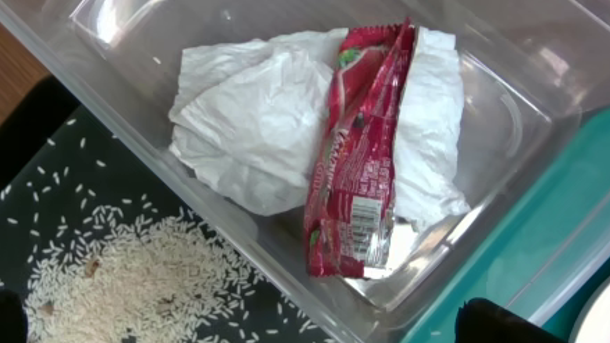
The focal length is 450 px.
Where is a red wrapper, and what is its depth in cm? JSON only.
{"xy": [348, 215], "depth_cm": 23.9}
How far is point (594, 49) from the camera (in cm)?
20.9
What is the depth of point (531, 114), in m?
0.275
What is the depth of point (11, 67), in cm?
32.7
